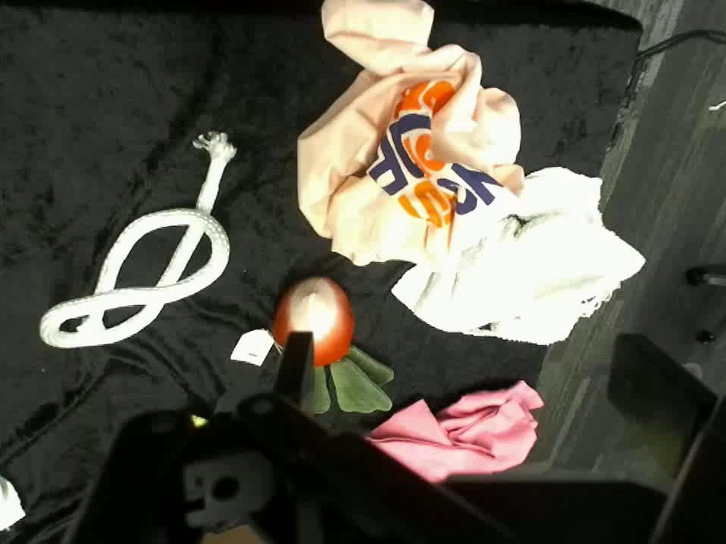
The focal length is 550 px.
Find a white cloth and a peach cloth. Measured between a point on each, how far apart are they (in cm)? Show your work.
White cloth: pixel (530, 280), depth ≈ 54.9 cm
Peach cloth: pixel (379, 229), depth ≈ 45.1 cm
Difference across the image ≈ 15.9 cm
Depth difference = 54.9 - 45.1 = 9.8 cm
Distance = sqrt(difference across the image^2 + depth difference^2) = sqrt(15.9^2 + 9.8^2) = 18.7 cm
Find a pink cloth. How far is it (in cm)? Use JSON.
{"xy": [476, 440], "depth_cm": 68.2}
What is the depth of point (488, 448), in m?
0.684
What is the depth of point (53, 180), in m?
0.431
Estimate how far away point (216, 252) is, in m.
0.449
